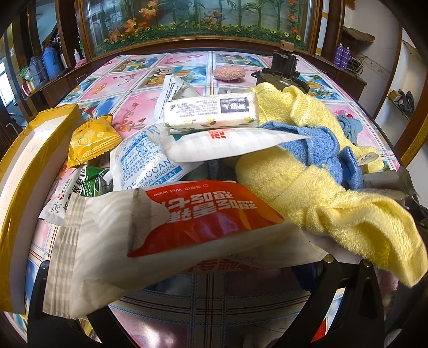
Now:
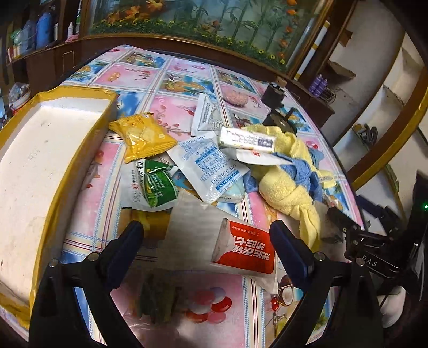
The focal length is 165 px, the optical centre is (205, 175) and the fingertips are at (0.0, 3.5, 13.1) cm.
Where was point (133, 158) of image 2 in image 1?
[71, 167]
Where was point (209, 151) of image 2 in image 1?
[135, 143]
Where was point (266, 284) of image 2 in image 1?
out of view
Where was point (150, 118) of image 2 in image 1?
[102, 119]
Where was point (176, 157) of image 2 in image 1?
[113, 157]
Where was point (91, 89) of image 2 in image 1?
[59, 108]
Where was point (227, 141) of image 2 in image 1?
[173, 120]
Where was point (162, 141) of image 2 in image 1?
[100, 140]
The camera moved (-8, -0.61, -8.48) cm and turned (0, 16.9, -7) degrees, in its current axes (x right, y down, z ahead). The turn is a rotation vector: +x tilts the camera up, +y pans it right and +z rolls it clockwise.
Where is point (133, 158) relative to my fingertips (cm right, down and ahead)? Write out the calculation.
Match in image 1: (71, 167)
Lens distortion: too large to triangulate
Depth ≈ 16.2 cm
Right of the camera ≈ -7.7 cm
Down from the camera ≈ -1.9 cm
Offset = (right, down, depth) − fingertips = (-7.7, -1.9, 16.2) − (0.0, 3.5, 13.1) = (-7.7, -5.4, 3.1) cm
Would the fingertips close on that exact spot? no
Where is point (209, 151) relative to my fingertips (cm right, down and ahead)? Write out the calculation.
Match in image 1: (135, 143)
Lens distortion: small
With the camera's turn undone = (135, 143) rotated by (0, -16.9, 7) degrees = (73, 124)
Parallax in x = 73 − 209 = -136 px
Pixels from centre = 73 − 205 = -132 px
Depth = (focal length × move right − pixels from centre × move ahead) ÷ parallax = (165 × (-8) − (-132) × (-8.48)) ÷ (-136) = (-1320 − 1119.36) ÷ (-136) = -2439.36 ÷ (-136) = 17.9 cm
Right of the camera = (x − centre x) × depth ÷ focal length = (209 − 205) × 17.9 ÷ 165 = 0.4 cm
Down from the camera = (y − centre y) × depth ÷ focal length = (151 − 175) × 17.9 ÷ 165 = -2.6 cm
Offset = (right, down, depth) − fingertips = (0.4, -2.6, 17.9) − (0.0, 3.5, 13.1) = (0.4, -6.1, 4.8) cm
Would the fingertips close on that exact spot? no
